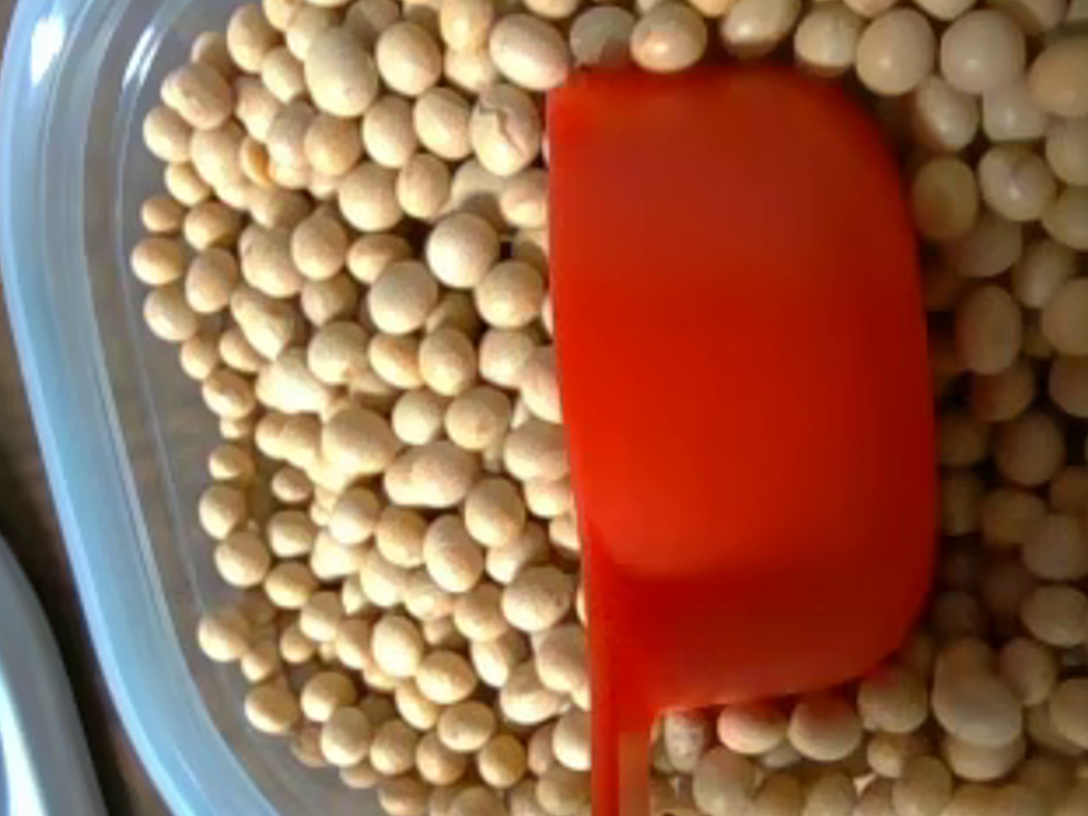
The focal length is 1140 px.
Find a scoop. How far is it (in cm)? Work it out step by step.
Location: (732, 232)
Opposite edges: (580, 522), (933, 498)
Size in pixels = √((933 − 580)² + (522 − 498)²) = 354 px
True size ≈ 3.0 cm
Depth = focal length × true size ÷ size in pixels = 1140 × 3.0 ÷ 354 = 9.7 cm
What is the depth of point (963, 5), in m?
0.092
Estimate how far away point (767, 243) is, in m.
0.092
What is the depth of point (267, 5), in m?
0.117
